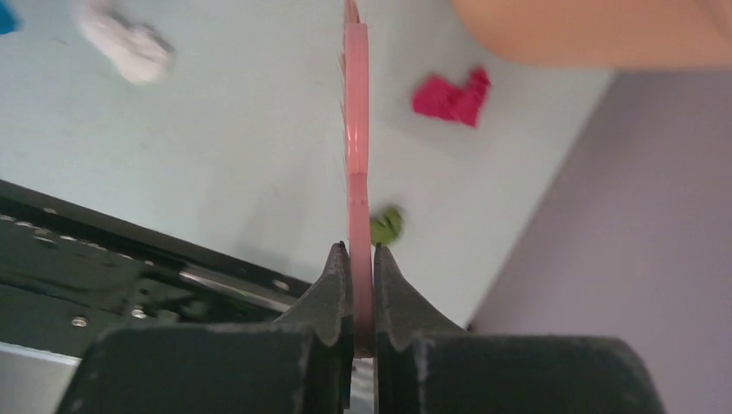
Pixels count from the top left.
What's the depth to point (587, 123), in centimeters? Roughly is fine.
42 centimeters.

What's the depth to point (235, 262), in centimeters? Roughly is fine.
37 centimeters.

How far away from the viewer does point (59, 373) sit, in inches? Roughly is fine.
14 inches.

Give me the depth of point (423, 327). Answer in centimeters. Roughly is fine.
7 centimeters.

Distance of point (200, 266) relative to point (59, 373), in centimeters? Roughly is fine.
17 centimeters.

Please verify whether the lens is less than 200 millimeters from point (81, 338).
No.

